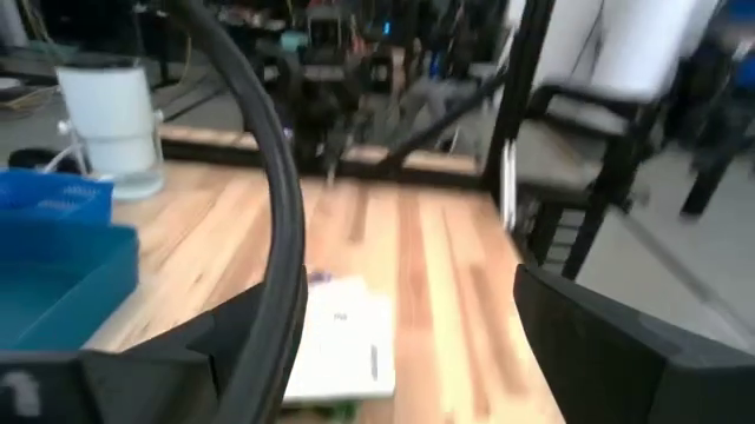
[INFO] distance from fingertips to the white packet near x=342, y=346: 21.7 centimetres.
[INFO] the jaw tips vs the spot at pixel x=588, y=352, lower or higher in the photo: Higher.
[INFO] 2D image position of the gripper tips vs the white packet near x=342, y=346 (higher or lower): Higher.
